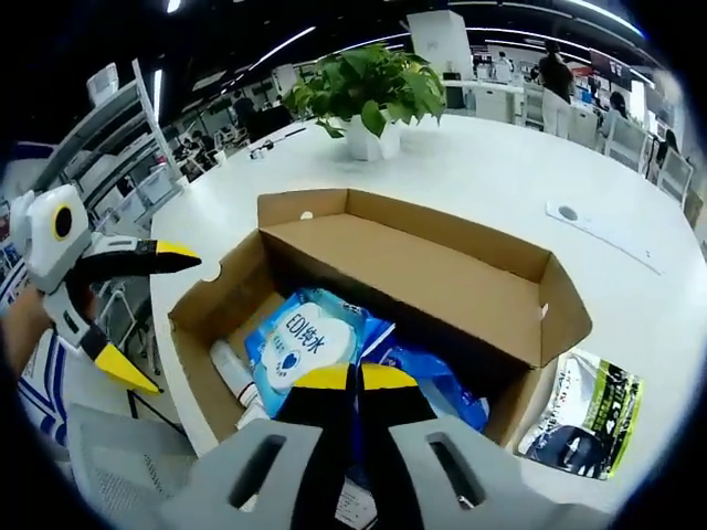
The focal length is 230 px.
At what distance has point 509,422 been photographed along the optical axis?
0.251ft

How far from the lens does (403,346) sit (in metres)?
0.152

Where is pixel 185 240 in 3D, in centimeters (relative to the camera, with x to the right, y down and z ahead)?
(-47.7, -5.9, 52.8)

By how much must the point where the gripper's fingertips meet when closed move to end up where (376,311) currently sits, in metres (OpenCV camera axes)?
(0.005, -0.017, 0.043)

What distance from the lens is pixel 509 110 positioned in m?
1.957

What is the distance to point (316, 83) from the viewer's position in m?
0.395

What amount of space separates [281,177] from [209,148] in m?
5.136

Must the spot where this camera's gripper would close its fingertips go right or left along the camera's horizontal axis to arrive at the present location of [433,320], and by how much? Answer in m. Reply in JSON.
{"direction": "right", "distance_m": 0.037}

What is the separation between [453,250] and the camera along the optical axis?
256 mm

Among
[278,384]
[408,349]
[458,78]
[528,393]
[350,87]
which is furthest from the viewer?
[458,78]

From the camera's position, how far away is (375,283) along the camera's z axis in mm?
161

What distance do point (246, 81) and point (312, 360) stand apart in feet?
22.749

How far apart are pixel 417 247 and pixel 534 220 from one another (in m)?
0.218

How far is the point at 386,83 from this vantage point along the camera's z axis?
1.226 feet

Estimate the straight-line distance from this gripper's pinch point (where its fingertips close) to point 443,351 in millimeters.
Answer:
49

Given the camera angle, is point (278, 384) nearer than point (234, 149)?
Yes

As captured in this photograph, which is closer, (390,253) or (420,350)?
(420,350)

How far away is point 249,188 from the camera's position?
64.2 cm

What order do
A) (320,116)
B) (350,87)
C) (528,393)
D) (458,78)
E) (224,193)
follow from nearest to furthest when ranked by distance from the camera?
(528,393)
(350,87)
(320,116)
(224,193)
(458,78)

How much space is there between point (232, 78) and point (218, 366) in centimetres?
689.1

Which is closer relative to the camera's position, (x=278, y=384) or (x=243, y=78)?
(x=278, y=384)

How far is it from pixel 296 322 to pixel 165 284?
17.91 inches

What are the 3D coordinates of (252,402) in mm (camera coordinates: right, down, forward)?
(-93, 128, 168)

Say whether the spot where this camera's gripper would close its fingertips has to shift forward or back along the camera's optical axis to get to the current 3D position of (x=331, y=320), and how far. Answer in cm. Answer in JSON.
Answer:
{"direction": "forward", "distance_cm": 2.4}

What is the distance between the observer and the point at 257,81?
4.412m

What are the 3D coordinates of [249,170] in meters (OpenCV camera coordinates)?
(-0.415, -0.355, 0.800)

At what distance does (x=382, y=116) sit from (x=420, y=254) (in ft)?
1.006
